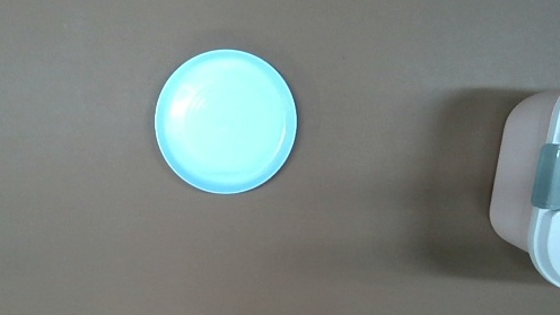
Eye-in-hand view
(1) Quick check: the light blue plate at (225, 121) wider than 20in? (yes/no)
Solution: No
